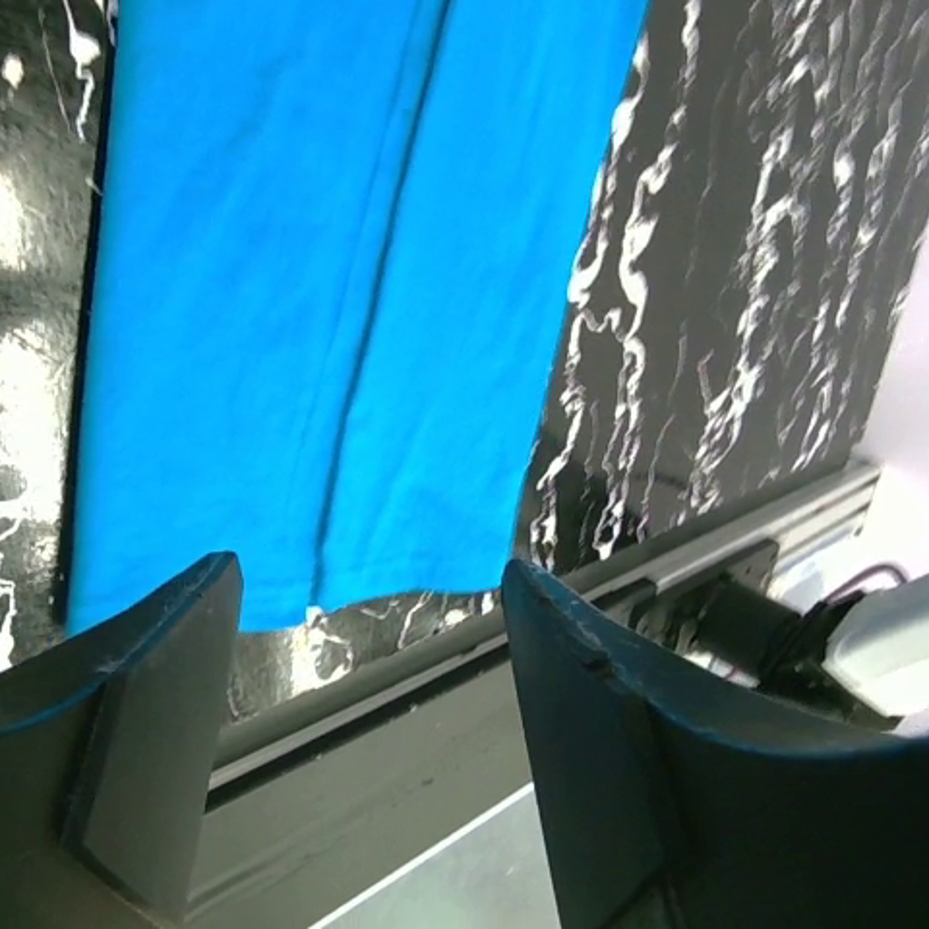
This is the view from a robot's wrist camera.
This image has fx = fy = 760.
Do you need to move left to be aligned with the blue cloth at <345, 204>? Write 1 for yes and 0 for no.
1
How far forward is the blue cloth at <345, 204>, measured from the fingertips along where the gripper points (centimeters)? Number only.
17.1
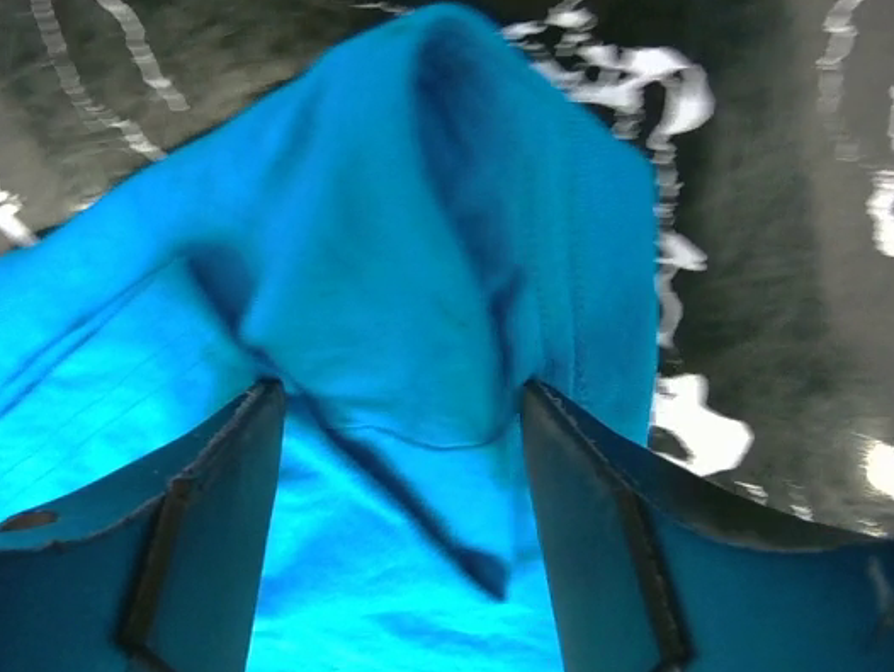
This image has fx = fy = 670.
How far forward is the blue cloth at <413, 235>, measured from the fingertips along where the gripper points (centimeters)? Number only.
1.1
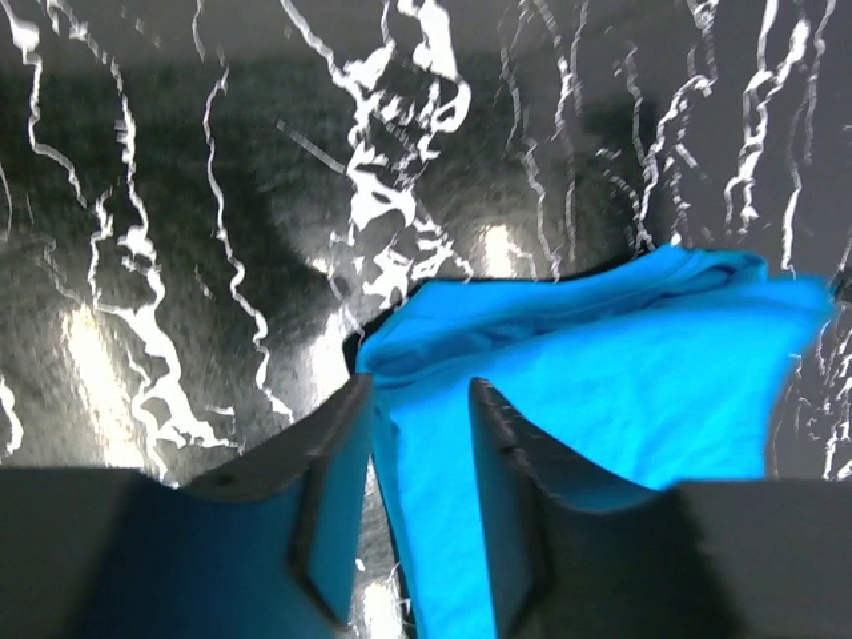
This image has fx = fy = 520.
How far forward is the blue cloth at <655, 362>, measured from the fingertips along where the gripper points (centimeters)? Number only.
6.4
